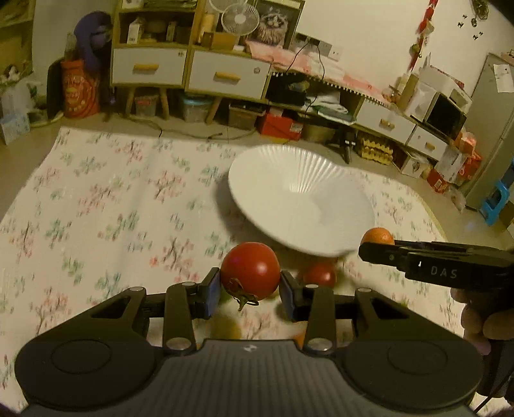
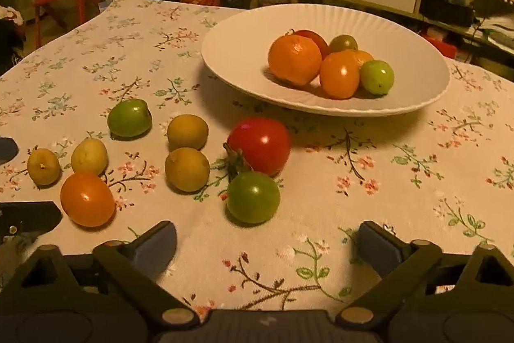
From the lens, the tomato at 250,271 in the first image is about 0.136 meters away.
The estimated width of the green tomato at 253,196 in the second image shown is 0.027 meters.
